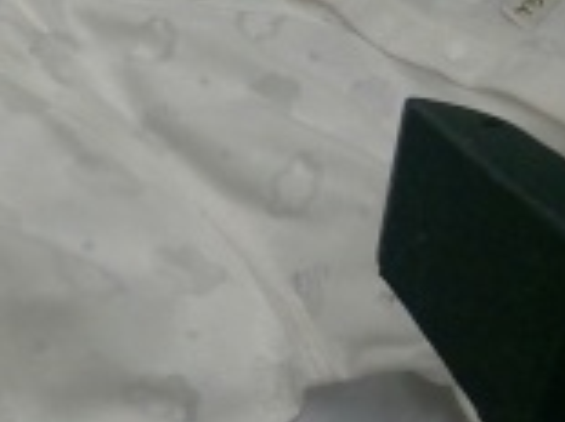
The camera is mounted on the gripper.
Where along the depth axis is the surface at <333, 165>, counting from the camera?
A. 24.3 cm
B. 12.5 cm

A

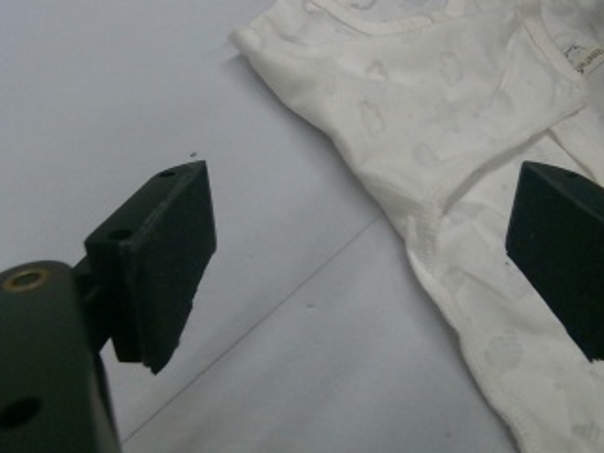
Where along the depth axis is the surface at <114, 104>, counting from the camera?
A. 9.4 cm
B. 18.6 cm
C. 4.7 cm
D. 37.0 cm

B

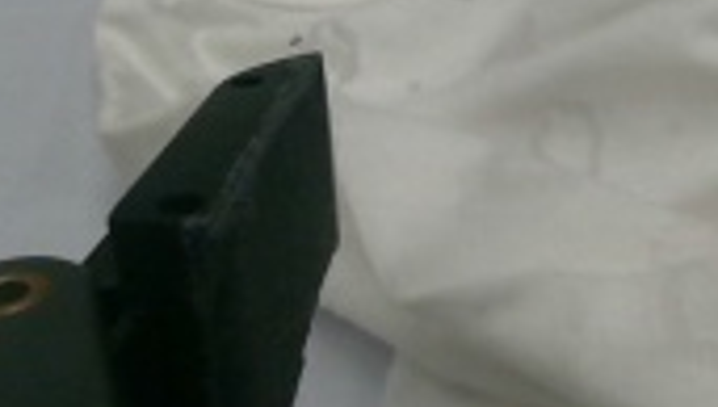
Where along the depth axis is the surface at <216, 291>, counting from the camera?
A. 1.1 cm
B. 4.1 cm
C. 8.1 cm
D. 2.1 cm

C

